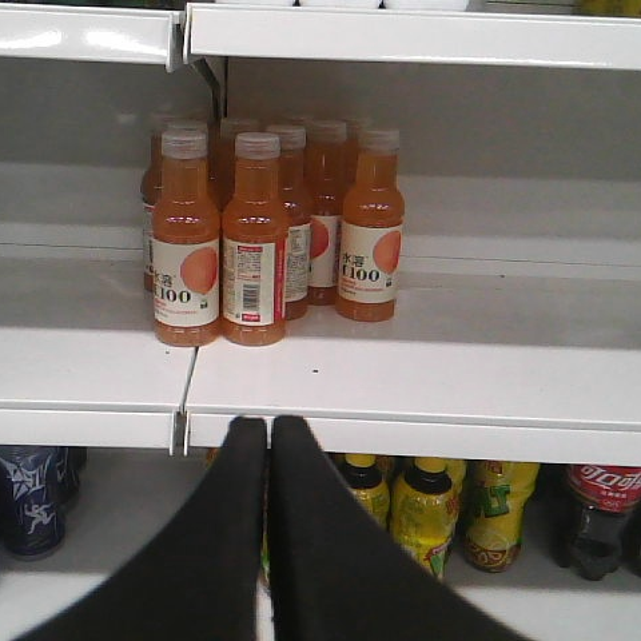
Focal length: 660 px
Along the tool axis, the white shelving located at <222, 30> sits beyond the tool tip by 34.8 centimetres.
The in-plane displacement between the gripper axis and the white shelving located at <222, 30> amounts to 2.5 centimetres to the left and 7.9 centimetres up.
